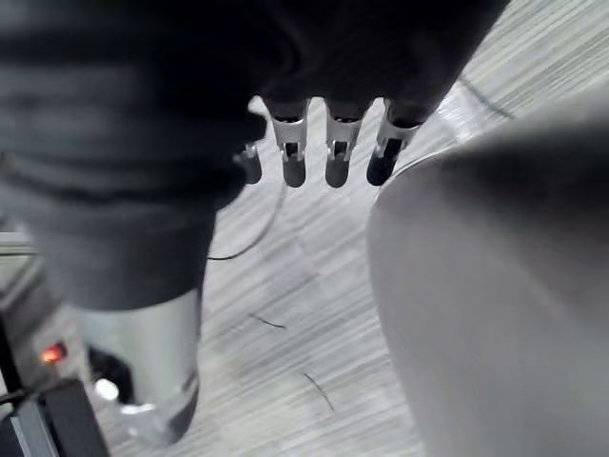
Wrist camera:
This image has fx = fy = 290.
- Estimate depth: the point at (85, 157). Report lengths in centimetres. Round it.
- The depth is 5 centimetres.
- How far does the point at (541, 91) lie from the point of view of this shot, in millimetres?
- It's 557 millimetres away.
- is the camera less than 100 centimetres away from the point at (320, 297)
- yep
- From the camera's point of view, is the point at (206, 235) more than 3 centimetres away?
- yep
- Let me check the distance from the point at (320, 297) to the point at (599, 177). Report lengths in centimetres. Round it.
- Around 60 centimetres.
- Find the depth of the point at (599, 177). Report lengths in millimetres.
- I'd say 128 millimetres.
